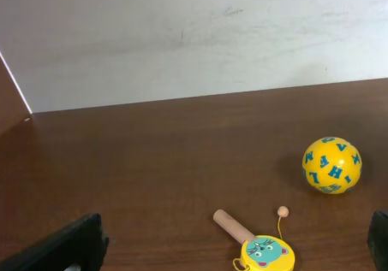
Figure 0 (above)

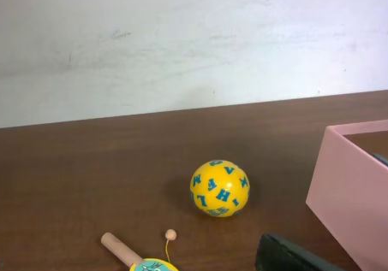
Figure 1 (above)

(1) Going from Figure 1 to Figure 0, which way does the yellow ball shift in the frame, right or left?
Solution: Right.
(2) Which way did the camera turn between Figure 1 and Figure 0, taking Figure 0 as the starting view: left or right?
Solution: Right.
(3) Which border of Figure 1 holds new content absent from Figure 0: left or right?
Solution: Right.
